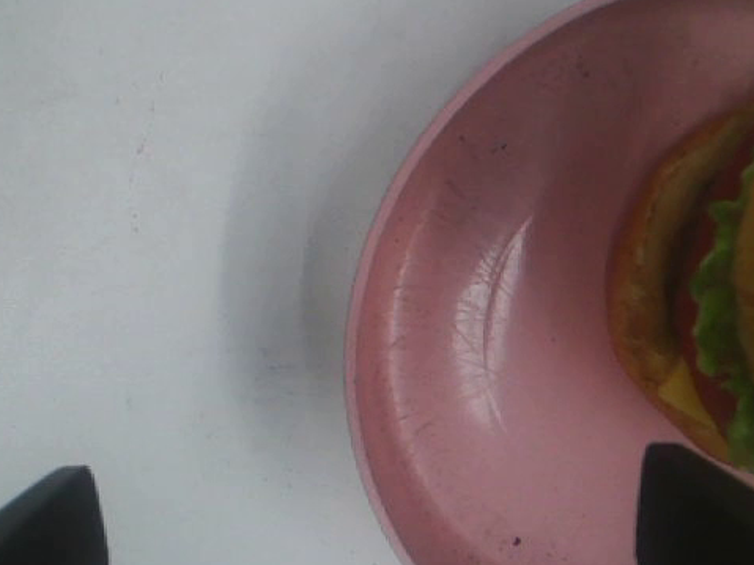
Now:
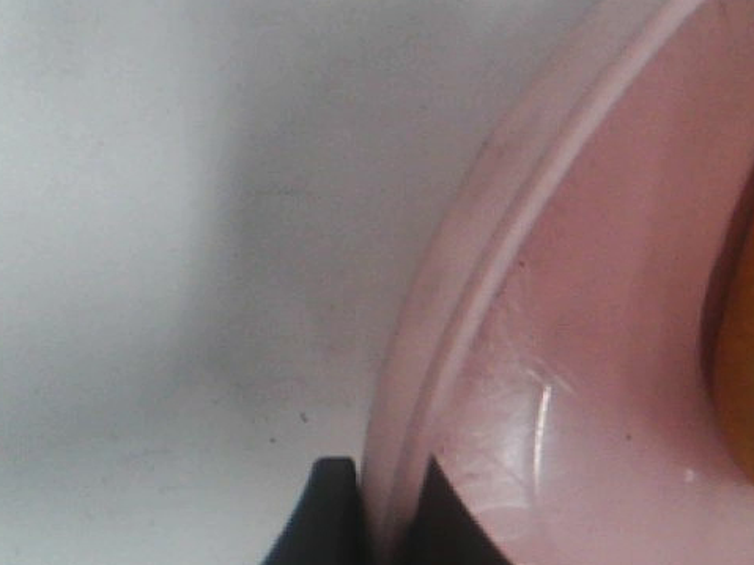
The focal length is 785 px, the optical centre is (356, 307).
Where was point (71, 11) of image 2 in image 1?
[274, 117]
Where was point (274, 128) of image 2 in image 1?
[377, 187]
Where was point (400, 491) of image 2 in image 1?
on the gripper
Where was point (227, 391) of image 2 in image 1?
[333, 341]
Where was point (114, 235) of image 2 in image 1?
[280, 239]
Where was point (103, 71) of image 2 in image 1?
[286, 149]
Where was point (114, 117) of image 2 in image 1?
[288, 174]
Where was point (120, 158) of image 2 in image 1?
[289, 196]
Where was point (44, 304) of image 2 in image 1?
[238, 273]
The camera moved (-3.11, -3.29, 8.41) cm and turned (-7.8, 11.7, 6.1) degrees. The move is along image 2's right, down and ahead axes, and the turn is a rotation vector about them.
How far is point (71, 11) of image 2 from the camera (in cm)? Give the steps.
In image 1: (274, 117)
Lens distortion: small
Without the rotation = (274, 117) rotated by (7.8, -11.7, -6.1) degrees = (70, 7)
Parallax in y = 7 − 11 = -4 px, too small to triangulate
Depth ≈ 11.8 cm
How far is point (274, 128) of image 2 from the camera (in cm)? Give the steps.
In image 1: (377, 187)
Lens distortion: small
Without the rotation = (377, 187) rotated by (7.8, -11.7, -6.1) degrees = (194, 78)
Parallax in x = 194 − 274 = -80 px
Pixels from centre = 194 − 356 = -162 px
Depth = (focal length × move right − pixels from centre × move ahead) ÷ parallax = (785 × (-3.11) − (-162) × 8.41) ÷ (-80) = (-2441.35 − (-1362.42)) ÷ (-80) = -1078.93 ÷ (-80) = 13.5 cm
